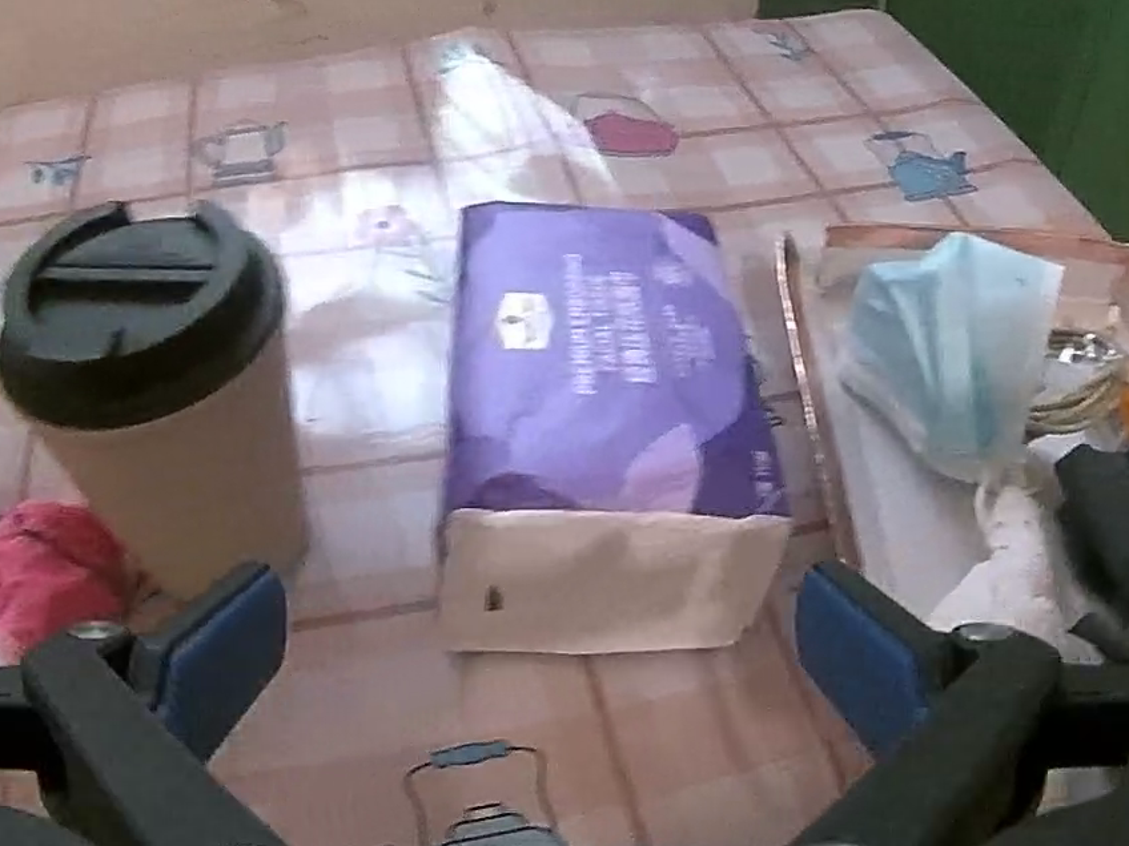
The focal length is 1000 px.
The physical width of the purple tissue box comes out to 0.10 m.
A string stretched from the black lid located at <129, 317> to the purple tissue box located at <610, 431> would measure 0.14 m.
The purple tissue box is at a depth of 0.28 m.
